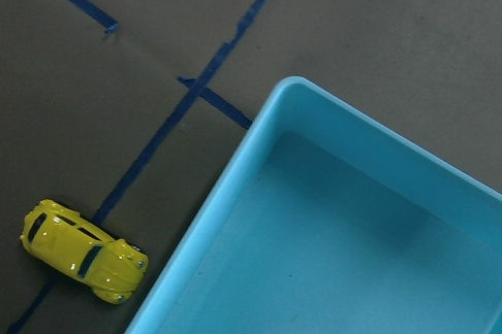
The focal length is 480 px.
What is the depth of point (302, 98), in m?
0.314
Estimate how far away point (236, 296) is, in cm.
39.1
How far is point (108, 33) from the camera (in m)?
0.410
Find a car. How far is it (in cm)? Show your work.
Position in the image: (56, 236)
Edges: (26, 215), (137, 284)
Size in pixels = √((137 - 26)² + (284 - 215)²) = 131 px
Actual size ≈ 10.5 cm
Distance = focal length × actual size / size in pixels = 480 × 10.5 / 131 = 38.5 cm
